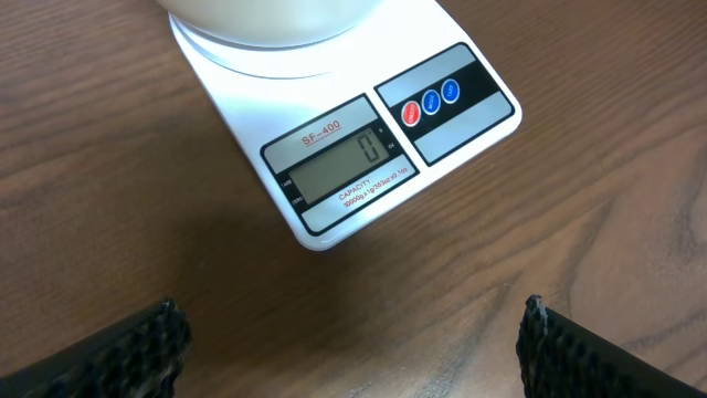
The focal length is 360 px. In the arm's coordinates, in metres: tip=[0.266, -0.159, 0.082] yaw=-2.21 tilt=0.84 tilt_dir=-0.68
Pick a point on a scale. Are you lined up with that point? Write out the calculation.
Scale: at (330, 90)
Spot straight below the gripper: (345, 334)
Gap right in the image: about -0.011 m
Gap up in the image: about 0.127 m
Image right, in the arm's axes = (cos(yaw), sin(yaw)) = (cos(-2.21), sin(-2.21)) = (-0.597, -0.803)
Image up, in the arm's axes = (-sin(yaw), cos(yaw)) = (0.803, -0.597)
Move = gap right * image right + gap up * image up = -0.011 * (-0.597, -0.803) + 0.127 * (0.803, -0.597) = (0.109, -0.067) m
Goal = tip + move = (0.266, -0.159) + (0.109, -0.067) = (0.375, -0.226) m
Length of the move = sqrt(0.109^2 + (-0.067)^2) = 0.128 m
Lined up (within 0.02 m)? 0.128 >= 0.02, so no
